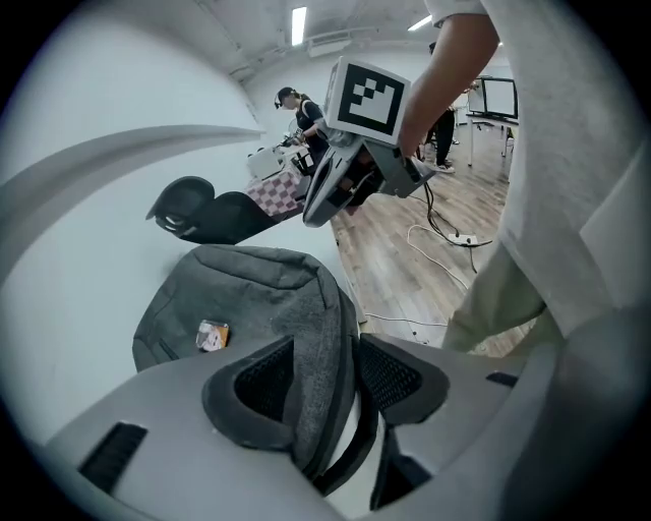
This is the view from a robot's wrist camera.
How much is the distance from the bag at (248, 286) to point (396, 284)? No need to be exact.
882 millimeters.

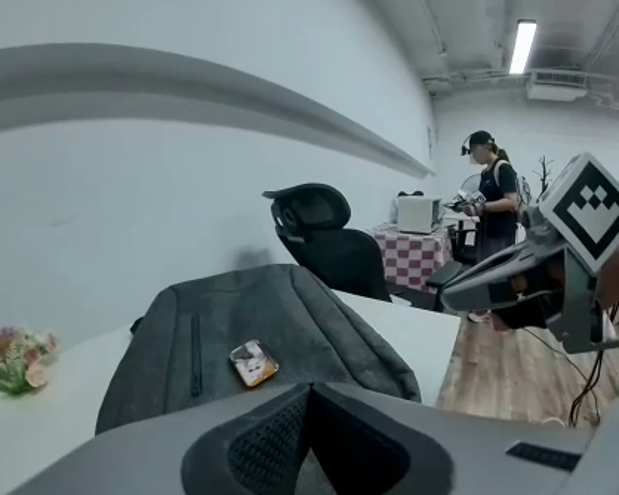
How much is the distance from point (147, 113) to point (430, 268)? No need to be exact.
1715 millimeters.

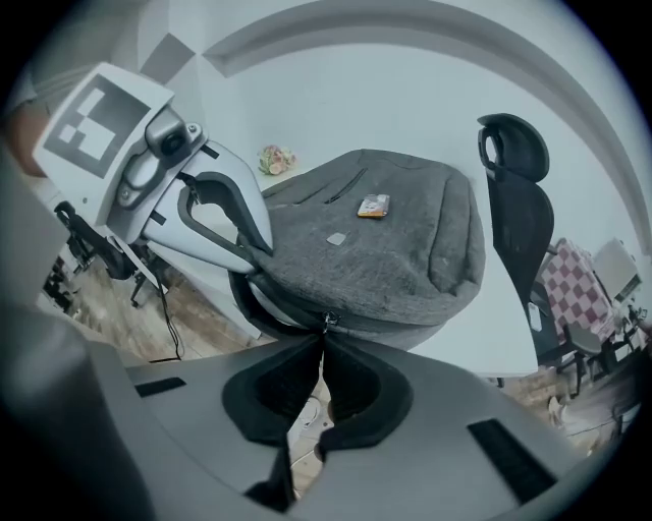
How much is the distance from point (279, 319) to point (221, 134)? No need to be exact.
1034 millimeters.

